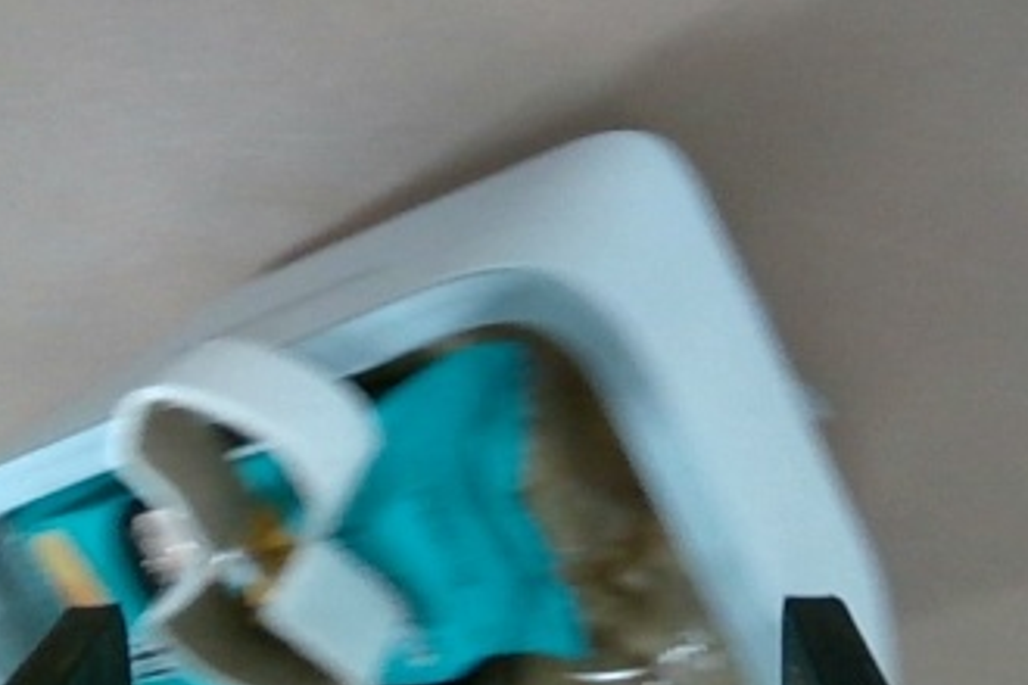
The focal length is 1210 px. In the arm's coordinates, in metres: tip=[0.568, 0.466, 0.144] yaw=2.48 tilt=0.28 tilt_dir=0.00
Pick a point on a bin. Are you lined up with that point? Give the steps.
Bin: at (736, 340)
Spot straight below the gripper: (531, 462)
Offset right in the image ≈ 0.032 m
Offset up in the image ≈ 0.002 m
Image right, in the arm's axes = (cos(yaw), sin(yaw)) = (cos(2.48), sin(2.48)) = (-0.789, 0.614)
Image up, in the arm's axes = (-sin(yaw), cos(yaw)) = (-0.614, -0.789)
Move = offset right × image right + offset up × image up = 0.032 × (-0.789, 0.614) + 0.002 × (-0.614, -0.789) = (-0.026, 0.018) m
Target = tip + move = (0.568, 0.466) + (-0.026, 0.018) = (0.542, 0.484) m
Distance to move = √((-0.026)² + 0.018²) = 0.032 m
Lined up (within 0.02 m)? 0.032 ≥ 0.02, so no
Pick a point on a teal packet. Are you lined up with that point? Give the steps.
Teal packet: at (453, 530)
Spot straight below the gripper: (531, 462)
Offset right in the image ≈ -0.012 m
Offset up in the image ≈ -0.011 m
Image right, in the arm's axes = (cos(yaw), sin(yaw)) = (cos(2.48), sin(2.48)) = (-0.789, 0.614)
Image up, in the arm's axes = (-sin(yaw), cos(yaw)) = (-0.614, -0.789)
Move = offset right × image right + offset up × image up = -0.012 × (-0.789, 0.614) + (-0.011) × (-0.614, -0.789) = (0.016, 0.001) m
Target = tip + move = (0.568, 0.466) + (0.016, 0.001) = (0.584, 0.467) m
Distance to move = √(0.016² + 0.001²) = 0.016 m
Lined up (within 0.02 m)? 0.016 < 0.02, so yes
